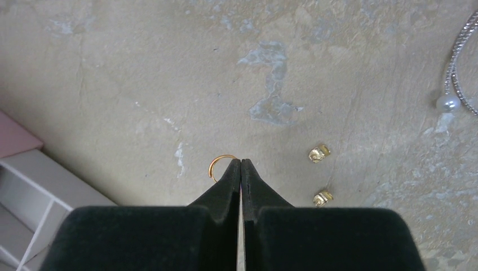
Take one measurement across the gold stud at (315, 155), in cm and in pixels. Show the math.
True span ≈ 1.4 cm
Edge pixels: (309, 159), (326, 148)
Apparent span = sqrt((326 - 309)^2 + (159 - 148)^2) = 20 px
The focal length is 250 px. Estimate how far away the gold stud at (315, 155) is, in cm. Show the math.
Depth = focal length * true span / apparent span = 250 * 1.4 / 20 = 17.5 cm
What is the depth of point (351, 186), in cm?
17.8
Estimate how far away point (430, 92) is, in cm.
15.5
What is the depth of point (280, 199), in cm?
8.5
